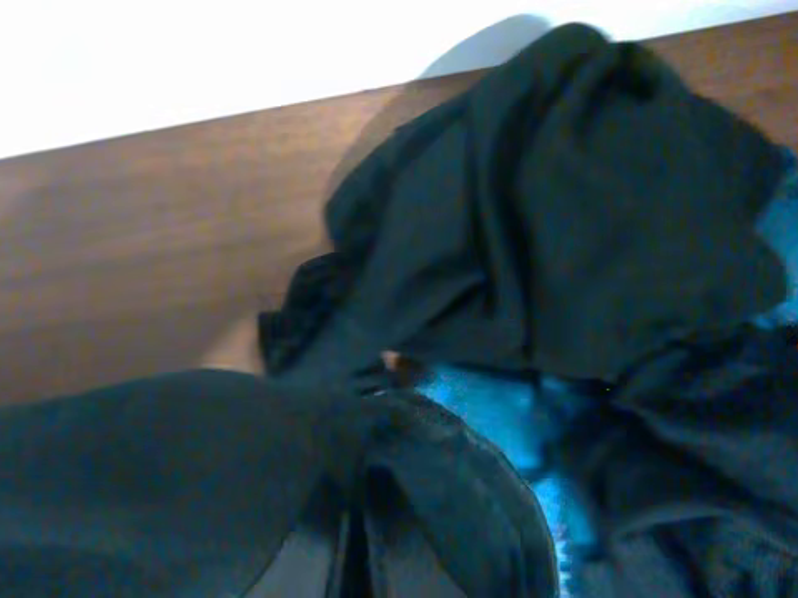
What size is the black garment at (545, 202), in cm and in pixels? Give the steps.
Actual size ≈ 26.5 cm
Edge pixels: (328, 205), (767, 200)
Size in pixels = √((767 − 328)² + (205 − 200)²) = 439 px
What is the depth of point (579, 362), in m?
0.280
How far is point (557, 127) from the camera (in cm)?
27.3
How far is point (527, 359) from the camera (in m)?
0.304
